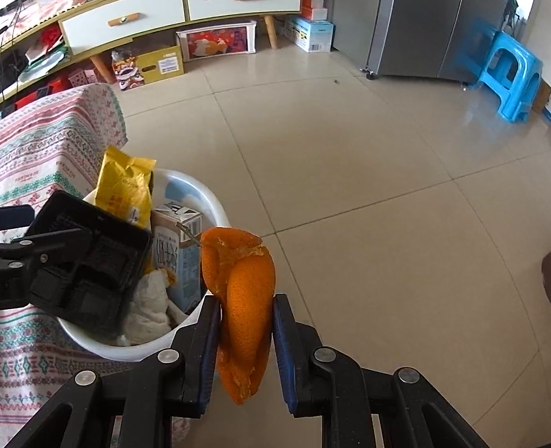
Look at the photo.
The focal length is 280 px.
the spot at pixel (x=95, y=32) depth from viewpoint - 27.0 in.
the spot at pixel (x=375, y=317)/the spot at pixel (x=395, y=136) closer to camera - The spot at pixel (x=375, y=317).
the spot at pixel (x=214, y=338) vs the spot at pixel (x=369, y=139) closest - The spot at pixel (x=214, y=338).
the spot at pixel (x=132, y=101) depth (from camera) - 33.3 in.
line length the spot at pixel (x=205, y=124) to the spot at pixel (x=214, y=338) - 31.0 in.
